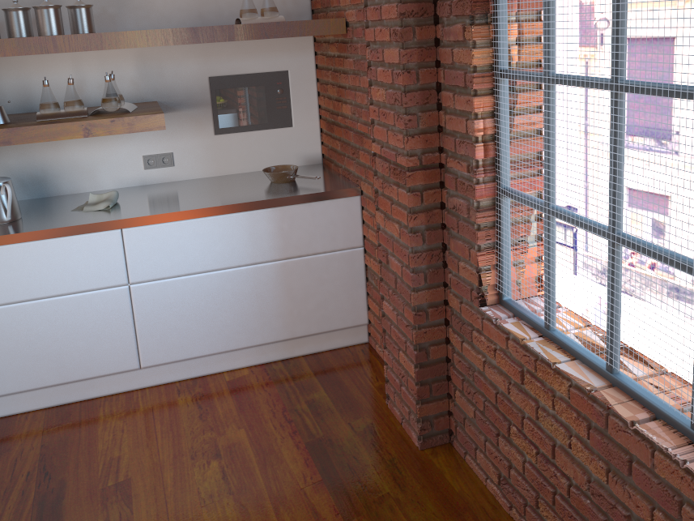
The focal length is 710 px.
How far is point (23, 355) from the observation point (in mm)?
3366

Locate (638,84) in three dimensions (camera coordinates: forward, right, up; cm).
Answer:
(165, 69, 42)

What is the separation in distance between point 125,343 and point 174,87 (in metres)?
1.40

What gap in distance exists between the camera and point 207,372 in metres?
3.68

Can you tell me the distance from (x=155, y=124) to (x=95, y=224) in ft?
1.74

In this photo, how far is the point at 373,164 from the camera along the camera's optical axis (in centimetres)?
294

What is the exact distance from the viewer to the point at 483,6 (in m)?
2.19

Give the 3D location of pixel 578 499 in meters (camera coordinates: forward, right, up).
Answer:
(2.11, 0.66, -0.67)

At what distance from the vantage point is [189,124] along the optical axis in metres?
3.96

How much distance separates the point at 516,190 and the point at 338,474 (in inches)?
51.6

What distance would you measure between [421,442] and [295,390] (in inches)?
30.0

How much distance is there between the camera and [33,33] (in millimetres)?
3268

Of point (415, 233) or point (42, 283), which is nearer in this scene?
point (415, 233)

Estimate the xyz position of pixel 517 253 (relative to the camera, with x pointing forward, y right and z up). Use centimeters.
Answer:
(250, 60, 3)

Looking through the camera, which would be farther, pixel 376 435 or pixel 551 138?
pixel 376 435

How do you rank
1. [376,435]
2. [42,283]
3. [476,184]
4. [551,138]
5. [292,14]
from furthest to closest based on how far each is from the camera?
[292,14], [42,283], [376,435], [476,184], [551,138]

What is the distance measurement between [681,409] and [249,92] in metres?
2.90

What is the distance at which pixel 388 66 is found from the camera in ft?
8.61

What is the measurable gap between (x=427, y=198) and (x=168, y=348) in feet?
5.34

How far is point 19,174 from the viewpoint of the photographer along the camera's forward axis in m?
3.78

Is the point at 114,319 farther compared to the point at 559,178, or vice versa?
the point at 559,178

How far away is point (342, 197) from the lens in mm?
3601

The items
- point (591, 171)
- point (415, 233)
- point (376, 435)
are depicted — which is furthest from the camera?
point (591, 171)
